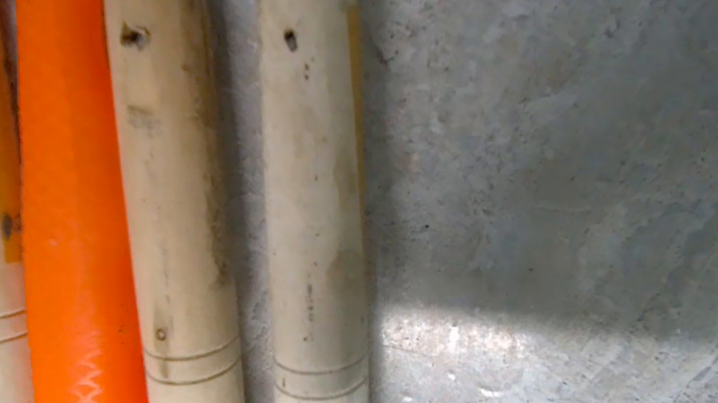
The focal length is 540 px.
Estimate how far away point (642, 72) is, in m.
0.12
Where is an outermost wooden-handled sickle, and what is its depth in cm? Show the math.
Location: (317, 250)
Edge pixels: (263, 172), (363, 168)
Size in the image = sqrt((363 - 263)^2 + (172 - 168)^2) = 100 px
Actual size ≈ 2.1 cm
Depth = focal length * actual size / size in the image = 540 * 2.1 / 100 = 11.3 cm
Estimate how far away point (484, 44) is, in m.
0.12
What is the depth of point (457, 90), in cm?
12.2
